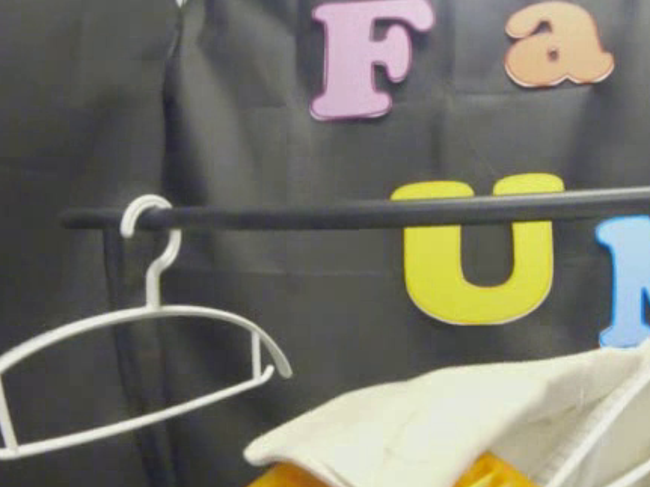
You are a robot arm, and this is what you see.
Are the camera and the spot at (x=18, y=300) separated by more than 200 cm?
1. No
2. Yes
1.
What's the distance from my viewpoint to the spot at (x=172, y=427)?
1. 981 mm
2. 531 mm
1.
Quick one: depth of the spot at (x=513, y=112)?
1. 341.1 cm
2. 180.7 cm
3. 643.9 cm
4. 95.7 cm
4.
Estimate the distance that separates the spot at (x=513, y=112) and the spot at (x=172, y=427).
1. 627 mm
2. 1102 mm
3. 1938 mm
2.
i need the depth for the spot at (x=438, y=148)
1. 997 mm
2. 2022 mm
1.
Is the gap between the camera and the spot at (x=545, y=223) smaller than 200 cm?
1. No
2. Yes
2.
